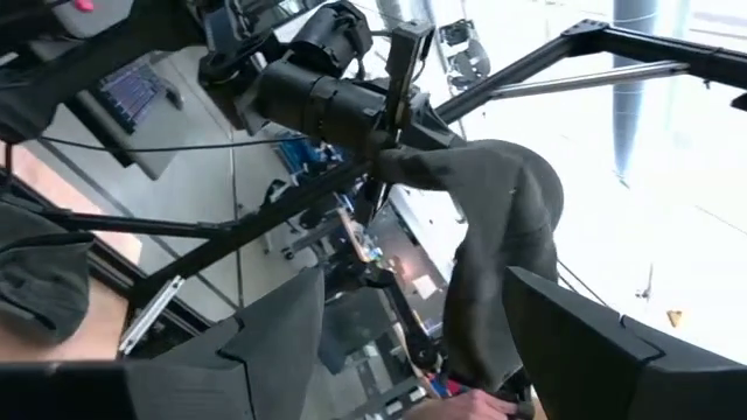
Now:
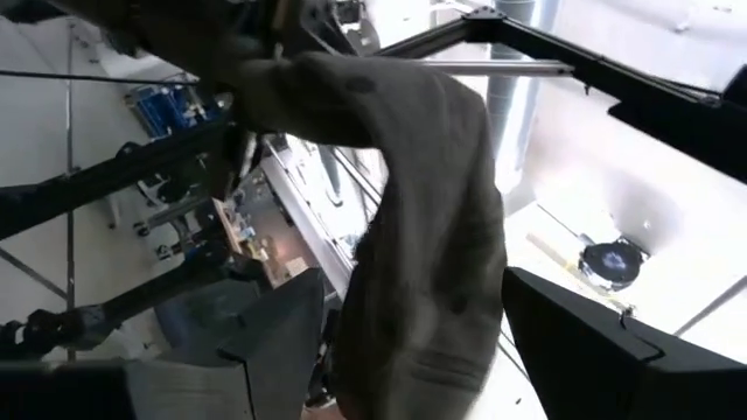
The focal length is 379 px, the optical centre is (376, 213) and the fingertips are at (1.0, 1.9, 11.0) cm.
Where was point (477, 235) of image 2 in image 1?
[527, 239]
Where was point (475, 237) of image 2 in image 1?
[525, 241]
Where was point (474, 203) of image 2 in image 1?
[521, 221]
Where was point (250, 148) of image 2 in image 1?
[382, 190]
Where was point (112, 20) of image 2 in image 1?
[308, 130]
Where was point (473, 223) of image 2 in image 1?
[523, 233]
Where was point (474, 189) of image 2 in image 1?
[520, 213]
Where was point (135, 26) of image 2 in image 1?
[320, 132]
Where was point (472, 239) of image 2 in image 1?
[523, 243]
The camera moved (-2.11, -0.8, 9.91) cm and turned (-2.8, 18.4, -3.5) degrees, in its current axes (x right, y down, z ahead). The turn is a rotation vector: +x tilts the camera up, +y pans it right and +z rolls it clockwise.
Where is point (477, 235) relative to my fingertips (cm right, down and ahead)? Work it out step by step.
Match in image 1: (527, 239)
Lens distortion: small
Without the rotation = (527, 239) rotated by (2.8, -18.4, 3.5) degrees = (397, 224)
Parallax in x = 397 - 477 = -80 px
Pixels from centre = 397 - 376 = 21 px
Depth = (focal length * move right - pixels from centre * move ahead) / parallax = (379 * (-2.11) - 21 * 9.91) / (-80) = (-799.69 - 208.11) / (-80) = -1007.8 / (-80) = 12.6 cm
Right of the camera = (x - centre x) * depth / focal length = (477 - 376) * 12.6 / 379 = 3.4 cm
Down from the camera = (y - centre y) * depth / focal length = (235 - 213) * 12.6 / 379 = 0.7 cm
From the fingertips = (right, down, depth) - fingertips = (3.4, 0.7, 12.6) - (1.0, 1.9, 11.0) = (2.4, -1.2, 1.6) cm
If I closed now, would that point be between the fingertips? no
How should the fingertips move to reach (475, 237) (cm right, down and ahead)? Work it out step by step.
Match in image 1: (525, 241)
Lens distortion: small
Without the rotation = (525, 241) rotated by (2.8, -18.4, 3.5) degrees = (395, 226)
Parallax in x = 395 - 475 = -80 px
Pixels from centre = 395 - 376 = 19 px
Depth = (focal length * move right - pixels from centre * move ahead) / parallax = (379 * (-2.11) - 19 * 9.91) / (-80) = (-799.69 - 188.29) / (-80) = -987.98 / (-80) = 12.3 cm
Right of the camera = (x - centre x) * depth / focal length = (475 - 376) * 12.3 / 379 = 3.2 cm
Down from the camera = (y - centre y) * depth / focal length = (237 - 213) * 12.3 / 379 = 0.8 cm
From the fingertips = (right, down, depth) - fingertips = (3.2, 0.8, 12.3) - (1.0, 1.9, 11.0) = (2.2, -1.1, 1.3) cm
If I closed now, would that point be between the fingertips? no
